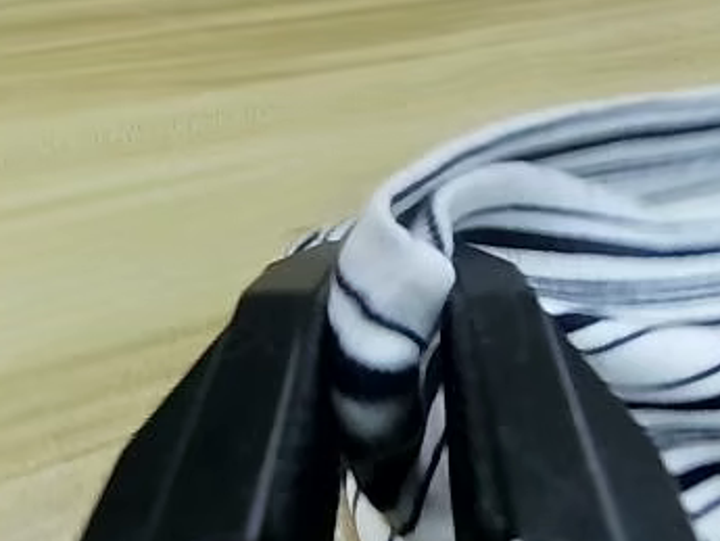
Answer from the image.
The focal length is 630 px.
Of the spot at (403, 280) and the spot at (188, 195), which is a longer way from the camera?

The spot at (188, 195).

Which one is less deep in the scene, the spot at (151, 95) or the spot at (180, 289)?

The spot at (180, 289).

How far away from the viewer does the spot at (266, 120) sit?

About 20.2 cm.

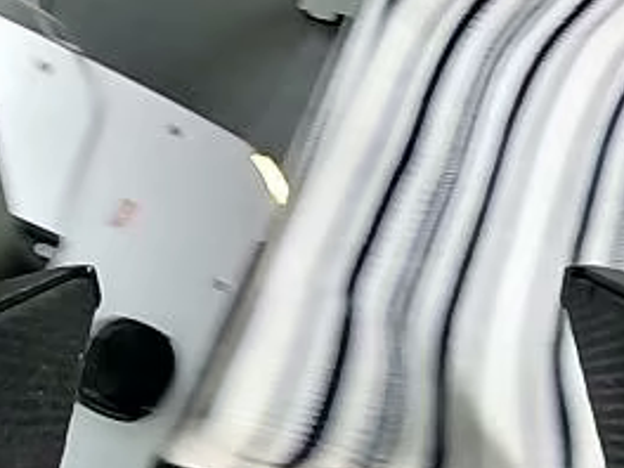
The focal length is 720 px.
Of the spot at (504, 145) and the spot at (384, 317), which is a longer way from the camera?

The spot at (504, 145).

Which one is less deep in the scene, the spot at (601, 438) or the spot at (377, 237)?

The spot at (601, 438).

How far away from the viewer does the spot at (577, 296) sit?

About 9.5 cm.

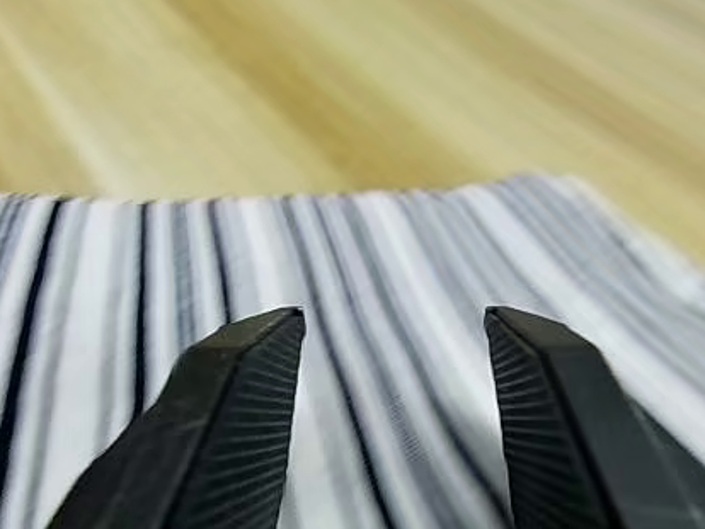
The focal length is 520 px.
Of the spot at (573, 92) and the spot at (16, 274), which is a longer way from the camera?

The spot at (573, 92).

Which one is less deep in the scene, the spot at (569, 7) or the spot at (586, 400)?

The spot at (586, 400).

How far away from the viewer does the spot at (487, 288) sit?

About 16.9 cm.

